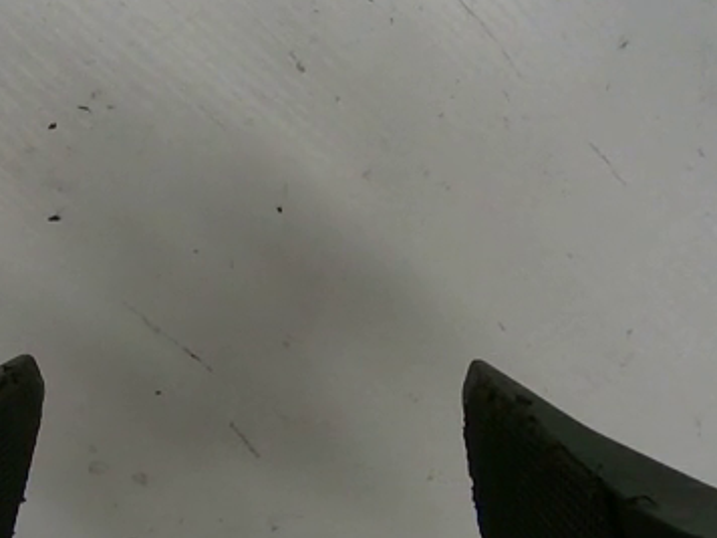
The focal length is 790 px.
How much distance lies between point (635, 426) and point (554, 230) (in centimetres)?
7.8

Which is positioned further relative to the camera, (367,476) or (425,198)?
(367,476)

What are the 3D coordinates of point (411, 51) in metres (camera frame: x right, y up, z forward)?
(0.015, 0.061, 0.226)

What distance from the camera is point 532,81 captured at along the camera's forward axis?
0.232 m

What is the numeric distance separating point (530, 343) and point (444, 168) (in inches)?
2.60

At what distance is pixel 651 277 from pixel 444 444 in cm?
8.6

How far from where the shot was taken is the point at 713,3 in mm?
229

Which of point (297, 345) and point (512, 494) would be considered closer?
point (512, 494)

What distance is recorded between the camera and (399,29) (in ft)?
0.734

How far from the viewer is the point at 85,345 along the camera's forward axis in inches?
9.81

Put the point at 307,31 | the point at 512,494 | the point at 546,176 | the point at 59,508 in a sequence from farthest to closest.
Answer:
1. the point at 59,508
2. the point at 546,176
3. the point at 307,31
4. the point at 512,494

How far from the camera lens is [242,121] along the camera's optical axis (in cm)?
22.9

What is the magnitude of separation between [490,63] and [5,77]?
0.139 metres

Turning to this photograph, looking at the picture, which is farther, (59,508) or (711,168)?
(59,508)

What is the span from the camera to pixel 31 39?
0.215 m

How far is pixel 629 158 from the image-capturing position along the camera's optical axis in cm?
24.2

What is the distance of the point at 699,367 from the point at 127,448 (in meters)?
0.193

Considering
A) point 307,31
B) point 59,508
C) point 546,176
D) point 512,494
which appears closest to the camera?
point 512,494

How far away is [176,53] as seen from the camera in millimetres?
221

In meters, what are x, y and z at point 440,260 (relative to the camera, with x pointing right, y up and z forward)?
(0.025, 0.002, 0.249)

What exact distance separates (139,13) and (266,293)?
0.091m

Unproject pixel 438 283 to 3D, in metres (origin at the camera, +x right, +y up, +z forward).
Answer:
(0.024, -0.005, 0.251)

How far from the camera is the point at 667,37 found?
231mm
